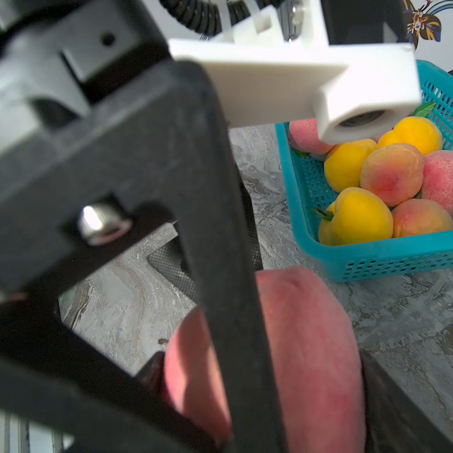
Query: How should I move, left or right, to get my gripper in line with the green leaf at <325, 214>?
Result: Right.
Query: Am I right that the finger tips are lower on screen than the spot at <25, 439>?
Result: No.
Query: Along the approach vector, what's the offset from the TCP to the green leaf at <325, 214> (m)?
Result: About 0.212 metres.
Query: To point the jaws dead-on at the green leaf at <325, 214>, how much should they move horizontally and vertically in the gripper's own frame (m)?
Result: Right by 0.072 metres, then down by 0.040 metres.
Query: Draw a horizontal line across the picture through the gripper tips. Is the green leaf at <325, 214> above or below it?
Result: Above.
